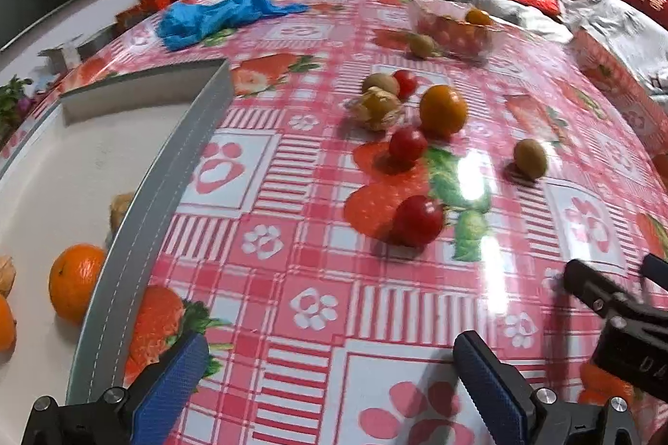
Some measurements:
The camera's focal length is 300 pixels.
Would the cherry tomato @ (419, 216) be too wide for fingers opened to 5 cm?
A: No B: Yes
A
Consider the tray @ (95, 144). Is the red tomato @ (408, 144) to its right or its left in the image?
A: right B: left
A
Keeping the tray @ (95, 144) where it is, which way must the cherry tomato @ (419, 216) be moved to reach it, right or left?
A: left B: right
A
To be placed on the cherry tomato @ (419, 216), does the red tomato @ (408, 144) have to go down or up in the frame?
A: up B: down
B
